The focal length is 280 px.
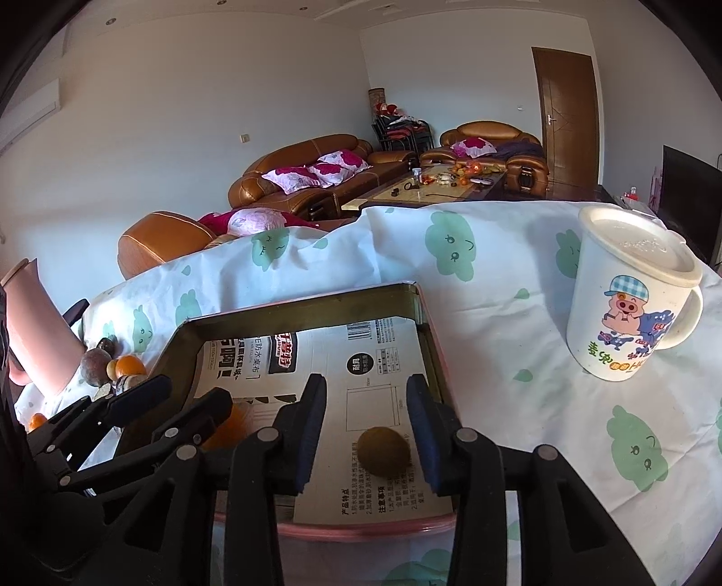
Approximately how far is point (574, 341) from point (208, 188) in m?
2.772

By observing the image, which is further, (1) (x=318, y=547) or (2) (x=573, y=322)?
(2) (x=573, y=322)

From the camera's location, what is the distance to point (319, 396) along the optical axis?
105 mm

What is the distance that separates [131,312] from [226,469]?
1.125ft

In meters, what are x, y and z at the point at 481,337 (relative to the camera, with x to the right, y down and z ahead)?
(0.087, 0.020, 0.194)

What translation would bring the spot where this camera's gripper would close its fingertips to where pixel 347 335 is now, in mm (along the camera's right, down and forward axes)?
(-14, -17, 87)

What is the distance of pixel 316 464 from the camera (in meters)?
0.140

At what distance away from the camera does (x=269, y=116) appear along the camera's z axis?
7.718ft

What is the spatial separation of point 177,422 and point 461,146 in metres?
3.632

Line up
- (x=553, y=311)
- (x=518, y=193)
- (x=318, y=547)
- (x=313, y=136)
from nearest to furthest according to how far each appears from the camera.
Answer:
(x=318, y=547) < (x=553, y=311) < (x=518, y=193) < (x=313, y=136)

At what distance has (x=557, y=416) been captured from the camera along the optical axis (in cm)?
13.1

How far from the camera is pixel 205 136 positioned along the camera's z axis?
1.887 m

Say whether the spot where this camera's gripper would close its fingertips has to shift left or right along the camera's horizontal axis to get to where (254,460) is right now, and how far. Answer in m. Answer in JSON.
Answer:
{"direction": "left", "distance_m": 0.031}

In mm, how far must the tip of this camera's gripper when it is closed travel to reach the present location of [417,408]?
36

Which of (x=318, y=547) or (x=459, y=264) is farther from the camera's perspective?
(x=459, y=264)

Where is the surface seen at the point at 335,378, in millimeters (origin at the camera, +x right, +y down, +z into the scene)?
(-21, 48, 191)

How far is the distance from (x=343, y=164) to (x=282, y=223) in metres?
1.677

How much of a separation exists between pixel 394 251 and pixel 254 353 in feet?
0.479

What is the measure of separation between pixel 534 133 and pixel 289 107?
327.4 centimetres

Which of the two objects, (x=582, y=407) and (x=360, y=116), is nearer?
(x=582, y=407)

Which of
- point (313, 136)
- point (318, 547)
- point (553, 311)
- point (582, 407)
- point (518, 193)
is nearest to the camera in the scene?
point (318, 547)

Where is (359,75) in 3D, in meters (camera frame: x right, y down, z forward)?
(-0.076, -3.691, 3.195)

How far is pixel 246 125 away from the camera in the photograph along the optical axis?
218.8 cm

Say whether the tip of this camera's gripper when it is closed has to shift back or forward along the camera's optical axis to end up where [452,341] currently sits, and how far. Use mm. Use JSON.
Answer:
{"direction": "forward", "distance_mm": 67}

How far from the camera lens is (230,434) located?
0.159 meters

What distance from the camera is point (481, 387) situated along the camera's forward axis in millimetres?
161

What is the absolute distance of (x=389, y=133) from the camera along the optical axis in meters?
3.360
